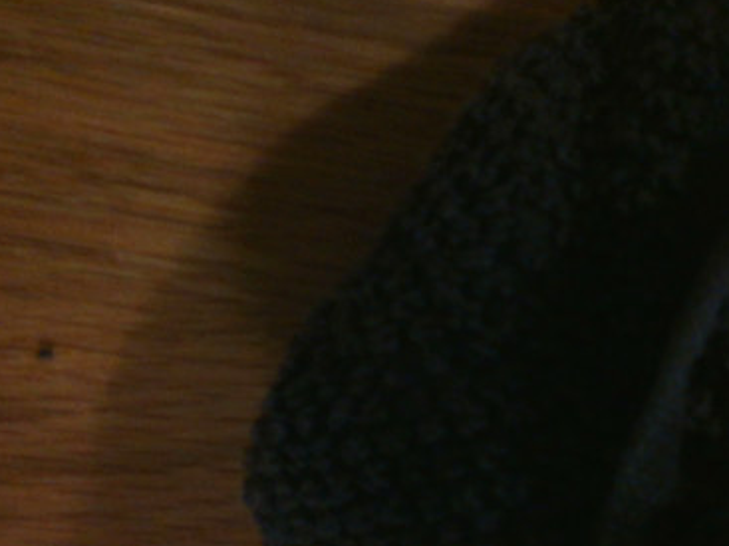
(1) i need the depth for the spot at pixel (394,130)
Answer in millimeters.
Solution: I'd say 188 mm.
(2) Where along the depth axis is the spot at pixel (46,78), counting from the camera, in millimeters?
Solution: It's roughly 186 mm from the lens.
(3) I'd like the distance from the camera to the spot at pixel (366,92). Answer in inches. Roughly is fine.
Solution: About 7 in.
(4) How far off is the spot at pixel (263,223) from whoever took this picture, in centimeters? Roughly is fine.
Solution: Maybe 19 cm.
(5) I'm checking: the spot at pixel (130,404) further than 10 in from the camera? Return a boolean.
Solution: False
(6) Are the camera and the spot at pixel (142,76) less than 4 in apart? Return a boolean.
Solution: False
